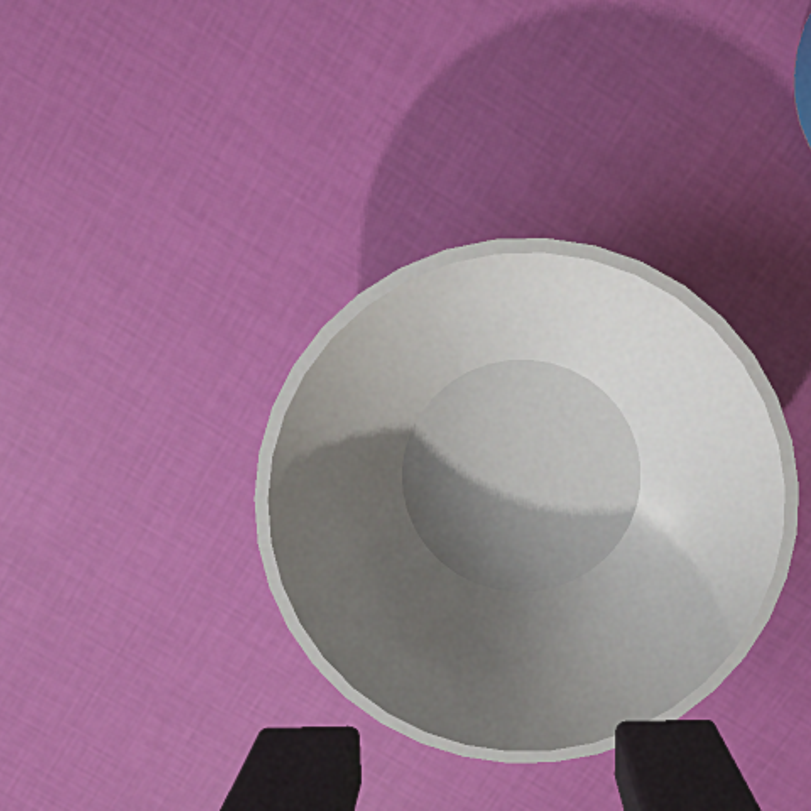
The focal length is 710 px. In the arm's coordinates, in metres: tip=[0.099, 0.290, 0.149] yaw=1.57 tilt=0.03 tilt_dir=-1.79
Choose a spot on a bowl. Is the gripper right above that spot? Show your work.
Bowl: at (526, 499)
Spot straight below the gripper: (495, 487)
Offset right in the picture ≈ 0.009 m
Offset up in the picture ≈ -0.004 m
Picture right, in the arm's axes = (cos(yaw), sin(yaw)) = (cos(1.57), sin(1.57)) = (0.001, 1.000)
Picture up, in the arm's axes = (-sin(yaw), cos(yaw)) = (-1.000, 0.001)
Move = offset right × picture right + offset up × picture up = 0.009 × (0.001, 1.000) + (-0.004) × (-1.000, 0.001) = (0.004, 0.009) m
New position = tip + move = (0.099, 0.290) + (0.004, 0.009) = (0.103, 0.299) m
Distance to move = √(0.004² + 0.009²) = 0.010 m
Lined up (within 0.02 m)? 0.010 < 0.02, so yes
